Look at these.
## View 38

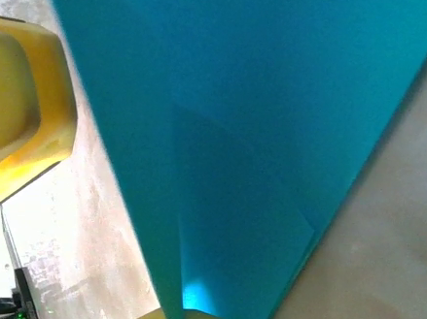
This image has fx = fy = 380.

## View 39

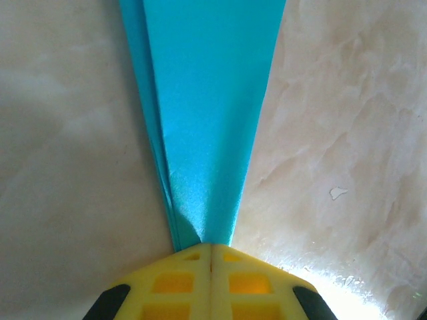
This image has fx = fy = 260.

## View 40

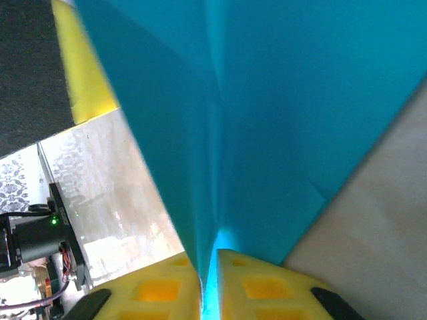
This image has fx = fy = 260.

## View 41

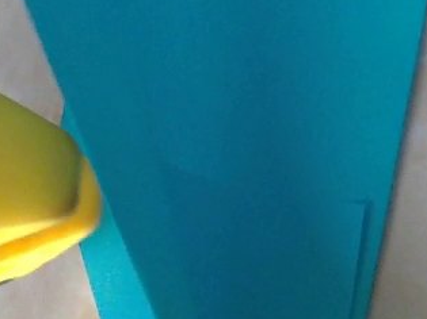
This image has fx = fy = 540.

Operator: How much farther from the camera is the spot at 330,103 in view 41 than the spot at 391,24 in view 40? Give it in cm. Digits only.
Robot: 4.2
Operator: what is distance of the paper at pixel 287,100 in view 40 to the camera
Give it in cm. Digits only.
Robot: 6.6
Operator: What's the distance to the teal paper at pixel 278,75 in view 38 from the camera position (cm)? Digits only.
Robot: 6.5
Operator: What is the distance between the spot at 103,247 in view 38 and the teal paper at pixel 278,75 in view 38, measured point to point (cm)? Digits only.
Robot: 13.1
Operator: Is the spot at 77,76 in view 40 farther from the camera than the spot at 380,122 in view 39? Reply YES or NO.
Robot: NO.
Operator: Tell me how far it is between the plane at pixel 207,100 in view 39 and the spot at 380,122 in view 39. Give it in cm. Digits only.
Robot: 11.3
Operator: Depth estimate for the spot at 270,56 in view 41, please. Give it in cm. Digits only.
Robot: 10.0
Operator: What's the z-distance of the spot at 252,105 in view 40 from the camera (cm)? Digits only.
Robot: 7.4
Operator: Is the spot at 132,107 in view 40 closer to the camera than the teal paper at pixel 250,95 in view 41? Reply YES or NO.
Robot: YES.
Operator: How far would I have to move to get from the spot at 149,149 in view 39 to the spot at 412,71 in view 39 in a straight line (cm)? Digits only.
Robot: 15.9
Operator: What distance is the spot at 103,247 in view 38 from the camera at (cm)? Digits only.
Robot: 16.8
